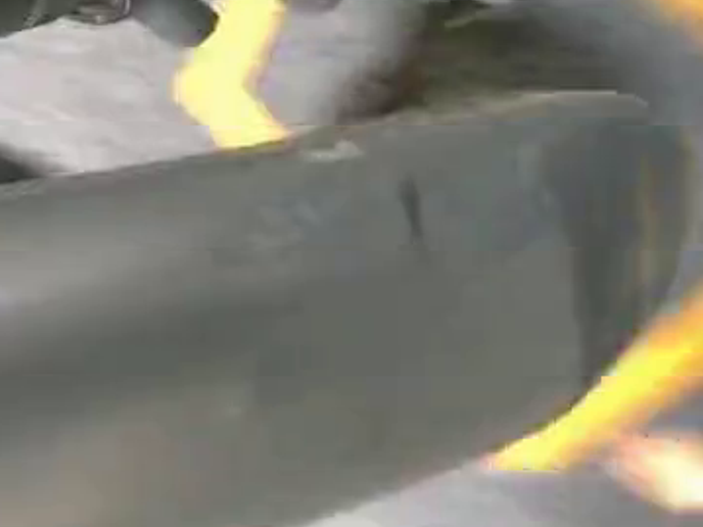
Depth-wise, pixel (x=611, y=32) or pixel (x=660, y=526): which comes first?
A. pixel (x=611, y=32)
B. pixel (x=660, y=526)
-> A. pixel (x=611, y=32)
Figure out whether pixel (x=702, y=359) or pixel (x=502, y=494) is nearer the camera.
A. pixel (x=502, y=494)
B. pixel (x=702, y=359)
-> B. pixel (x=702, y=359)
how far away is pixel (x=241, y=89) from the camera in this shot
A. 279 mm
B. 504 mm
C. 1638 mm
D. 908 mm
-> D. 908 mm
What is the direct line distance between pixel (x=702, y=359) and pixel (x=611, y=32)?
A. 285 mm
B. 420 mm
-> A. 285 mm
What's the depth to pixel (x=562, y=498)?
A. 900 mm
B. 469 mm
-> A. 900 mm
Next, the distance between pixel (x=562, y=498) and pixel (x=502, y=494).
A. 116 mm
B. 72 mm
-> B. 72 mm
